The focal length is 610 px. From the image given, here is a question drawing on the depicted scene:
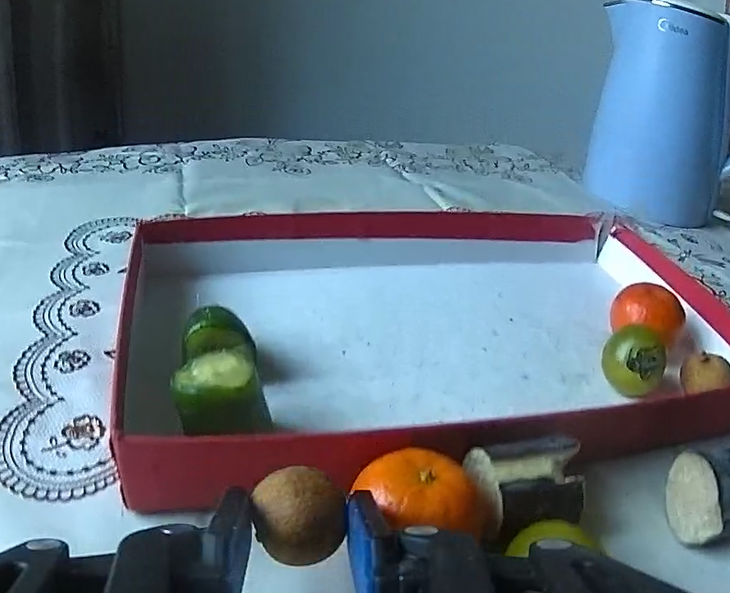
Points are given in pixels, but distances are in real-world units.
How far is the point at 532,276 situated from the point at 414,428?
222 millimetres

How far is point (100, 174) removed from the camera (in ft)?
1.679

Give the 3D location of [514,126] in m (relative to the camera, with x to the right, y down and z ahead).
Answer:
(0.307, -0.349, 1.195)

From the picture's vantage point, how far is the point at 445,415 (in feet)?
0.819

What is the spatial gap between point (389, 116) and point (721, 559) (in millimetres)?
1132

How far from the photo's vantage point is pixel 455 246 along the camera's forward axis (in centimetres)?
38.1

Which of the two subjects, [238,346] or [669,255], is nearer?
[238,346]

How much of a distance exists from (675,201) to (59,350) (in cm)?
56.0

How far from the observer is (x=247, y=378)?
0.678 feet

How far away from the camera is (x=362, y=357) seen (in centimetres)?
28.1

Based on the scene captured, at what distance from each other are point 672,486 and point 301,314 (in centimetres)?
19.5

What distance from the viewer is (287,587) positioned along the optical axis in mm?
167

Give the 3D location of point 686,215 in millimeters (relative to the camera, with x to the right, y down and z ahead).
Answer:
(332, -89, 565)

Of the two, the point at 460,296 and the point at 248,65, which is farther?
the point at 248,65

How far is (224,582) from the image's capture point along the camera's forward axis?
9.4cm

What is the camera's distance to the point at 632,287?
316mm

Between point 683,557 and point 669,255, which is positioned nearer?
point 683,557
